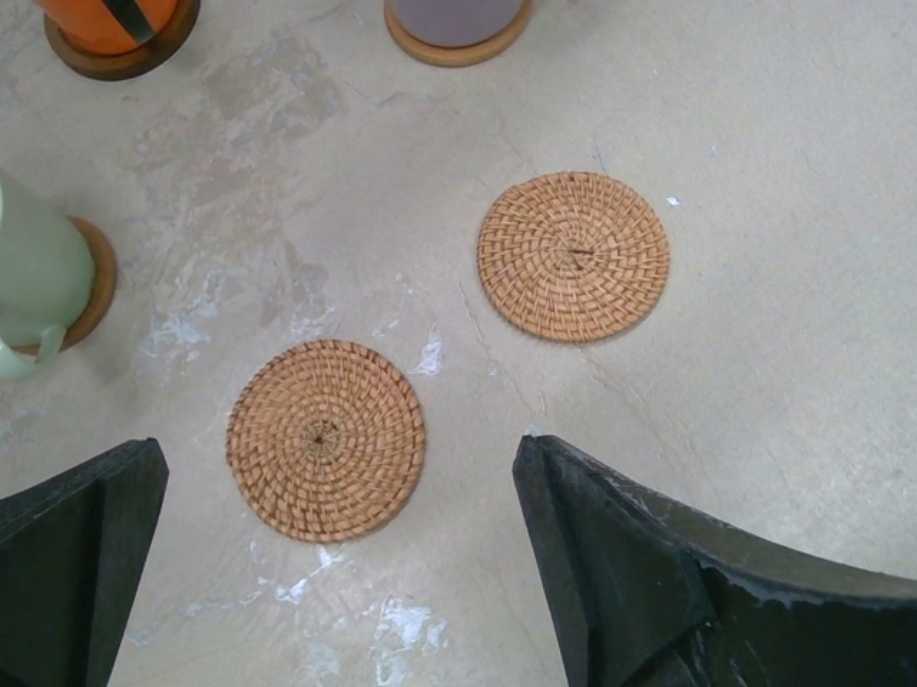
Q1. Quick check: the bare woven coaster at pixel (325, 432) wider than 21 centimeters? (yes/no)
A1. No

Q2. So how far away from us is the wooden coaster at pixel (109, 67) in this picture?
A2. Its depth is about 40.1 centimeters.

